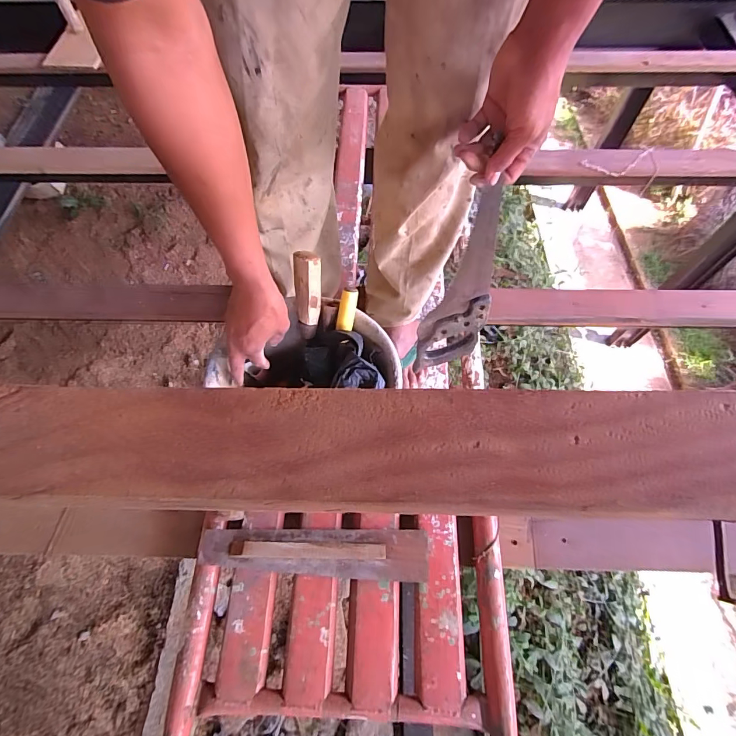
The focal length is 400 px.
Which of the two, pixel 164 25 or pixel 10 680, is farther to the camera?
pixel 10 680

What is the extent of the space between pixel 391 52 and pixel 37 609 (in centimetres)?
211.8

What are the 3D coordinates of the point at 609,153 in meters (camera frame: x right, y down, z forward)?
(0.685, -0.609, 1.137)

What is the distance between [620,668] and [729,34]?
2.72 m

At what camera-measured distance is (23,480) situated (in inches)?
5.49

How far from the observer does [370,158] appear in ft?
3.77

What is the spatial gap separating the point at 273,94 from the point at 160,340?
1.88m

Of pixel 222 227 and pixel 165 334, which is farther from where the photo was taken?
pixel 165 334

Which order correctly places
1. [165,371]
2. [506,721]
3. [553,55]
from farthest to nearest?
1. [165,371]
2. [506,721]
3. [553,55]

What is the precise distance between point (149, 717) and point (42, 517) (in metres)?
1.12

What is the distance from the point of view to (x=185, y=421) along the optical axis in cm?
14.6

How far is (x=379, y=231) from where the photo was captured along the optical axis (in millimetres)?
677

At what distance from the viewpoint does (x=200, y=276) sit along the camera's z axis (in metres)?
2.25

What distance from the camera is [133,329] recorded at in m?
2.06

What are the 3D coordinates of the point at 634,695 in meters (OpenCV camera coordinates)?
(1.072, 1.316, 1.607)

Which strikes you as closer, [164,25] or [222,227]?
[164,25]

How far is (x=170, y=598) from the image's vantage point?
1.54m

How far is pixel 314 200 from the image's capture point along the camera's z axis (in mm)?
610

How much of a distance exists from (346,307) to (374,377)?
0.12m

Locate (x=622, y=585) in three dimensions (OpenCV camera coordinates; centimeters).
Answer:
(118.4, 101.0, 186.0)

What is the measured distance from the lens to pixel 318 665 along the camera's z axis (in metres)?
0.61

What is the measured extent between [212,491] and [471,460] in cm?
8.8

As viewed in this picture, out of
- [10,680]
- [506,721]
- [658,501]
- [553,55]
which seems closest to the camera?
[658,501]
